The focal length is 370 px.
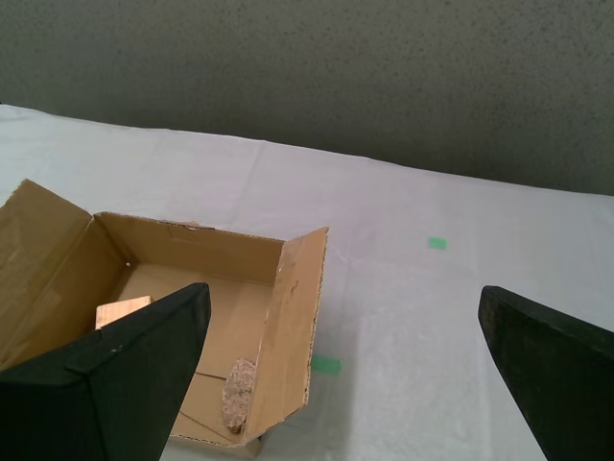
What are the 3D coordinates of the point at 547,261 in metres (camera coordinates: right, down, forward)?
(0.312, 0.039, 0.491)

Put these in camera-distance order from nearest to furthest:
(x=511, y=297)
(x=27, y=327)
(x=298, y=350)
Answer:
(x=511, y=297) → (x=298, y=350) → (x=27, y=327)

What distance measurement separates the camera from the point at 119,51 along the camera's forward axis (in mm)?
731

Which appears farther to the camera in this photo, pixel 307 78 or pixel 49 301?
pixel 307 78

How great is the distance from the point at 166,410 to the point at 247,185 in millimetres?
503

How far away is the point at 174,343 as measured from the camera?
0.085 metres

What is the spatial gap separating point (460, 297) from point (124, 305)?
0.392m

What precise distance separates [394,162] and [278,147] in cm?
31.3

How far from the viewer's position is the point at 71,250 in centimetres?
37.9

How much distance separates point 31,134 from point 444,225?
0.689 metres

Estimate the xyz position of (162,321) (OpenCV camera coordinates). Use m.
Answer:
(-0.032, 0.019, 0.080)

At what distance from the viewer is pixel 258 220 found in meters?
0.530

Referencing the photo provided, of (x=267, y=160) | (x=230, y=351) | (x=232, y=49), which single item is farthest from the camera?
(x=232, y=49)

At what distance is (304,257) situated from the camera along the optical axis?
332 mm

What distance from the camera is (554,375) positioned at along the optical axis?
78 millimetres

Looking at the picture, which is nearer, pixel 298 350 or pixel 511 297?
pixel 511 297

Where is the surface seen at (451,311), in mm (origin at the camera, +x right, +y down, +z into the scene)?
(169, 96, 451)

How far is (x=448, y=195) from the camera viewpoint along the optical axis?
0.563 meters

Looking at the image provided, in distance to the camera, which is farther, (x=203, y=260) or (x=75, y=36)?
(x=75, y=36)

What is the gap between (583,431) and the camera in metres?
0.072

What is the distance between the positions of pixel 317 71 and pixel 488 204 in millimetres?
388

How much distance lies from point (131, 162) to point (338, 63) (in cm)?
39.5

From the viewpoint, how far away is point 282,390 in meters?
0.271
